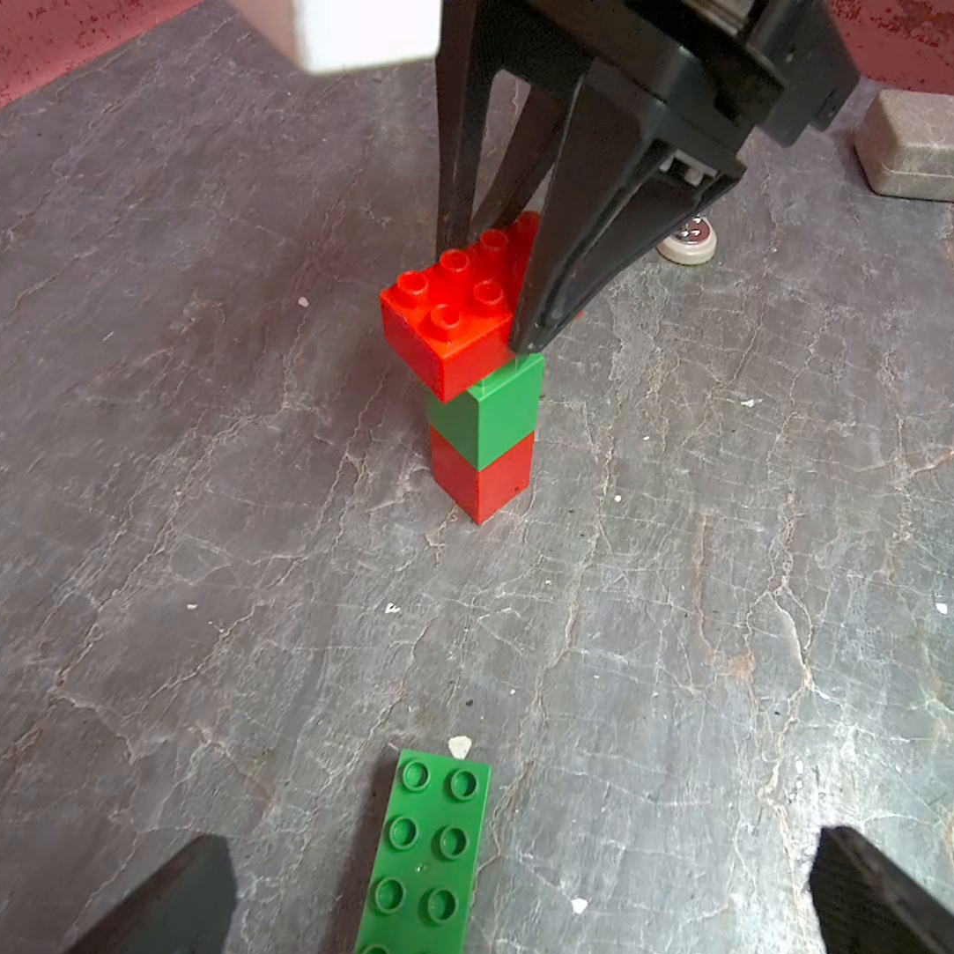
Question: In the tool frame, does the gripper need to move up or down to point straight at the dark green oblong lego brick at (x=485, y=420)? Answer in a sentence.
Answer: In the gripper's frame, pointing straight at the dark green oblong lego brick at (x=485, y=420) requires the gripper to move up.

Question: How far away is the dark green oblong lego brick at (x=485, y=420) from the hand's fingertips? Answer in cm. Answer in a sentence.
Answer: Measured from the fingertips, the dark green oblong lego brick at (x=485, y=420) is 14.5 centimetres away.

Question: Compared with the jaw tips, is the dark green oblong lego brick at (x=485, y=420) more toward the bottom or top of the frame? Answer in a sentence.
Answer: The dark green oblong lego brick at (x=485, y=420) is closer to the top edge than the jaw tips.

